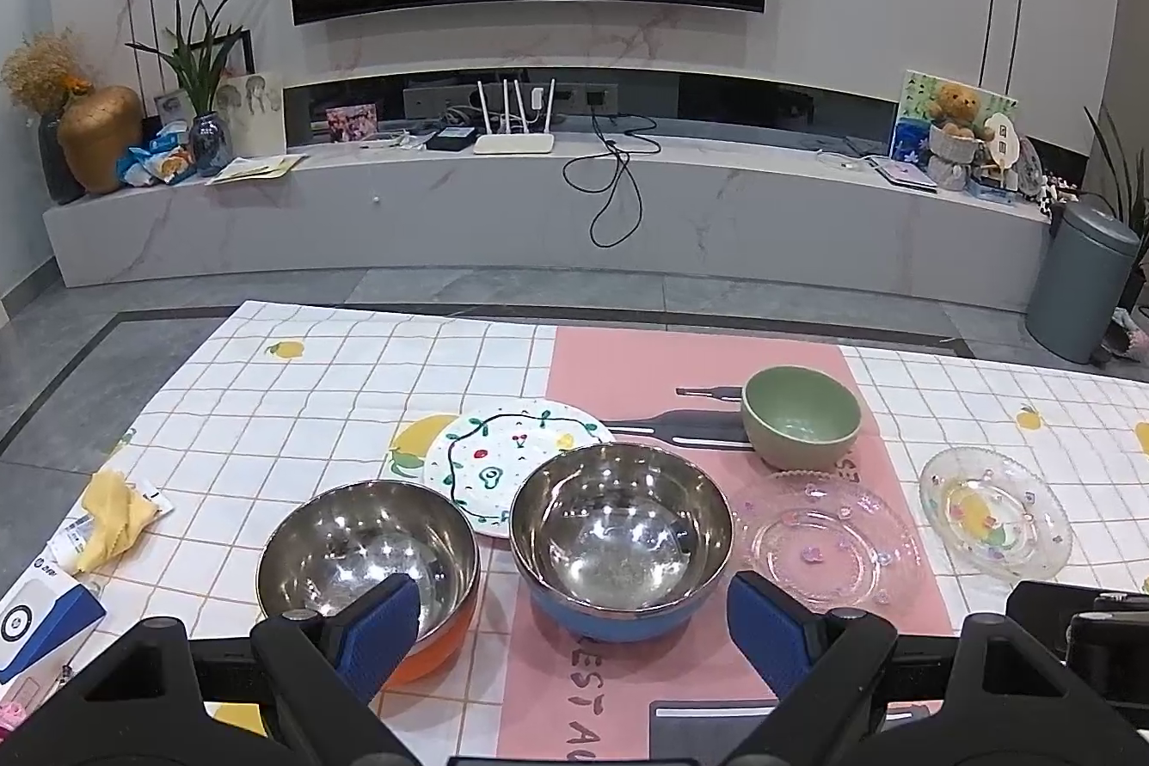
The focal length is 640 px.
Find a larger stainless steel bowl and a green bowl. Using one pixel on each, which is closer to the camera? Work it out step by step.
Larger stainless steel bowl: at (619, 530), depth ≈ 39.2 cm
Green bowl: at (801, 417), depth ≈ 49.6 cm
Compare the depths: 39.2 < 49.6
Closer to the camera: larger stainless steel bowl
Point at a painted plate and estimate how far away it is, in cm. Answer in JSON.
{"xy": [992, 510], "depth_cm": 43.9}
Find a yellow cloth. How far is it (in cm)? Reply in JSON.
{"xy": [122, 514], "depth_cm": 40.0}
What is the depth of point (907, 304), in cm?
151.6
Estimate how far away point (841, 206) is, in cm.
141.1
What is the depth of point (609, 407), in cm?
53.8
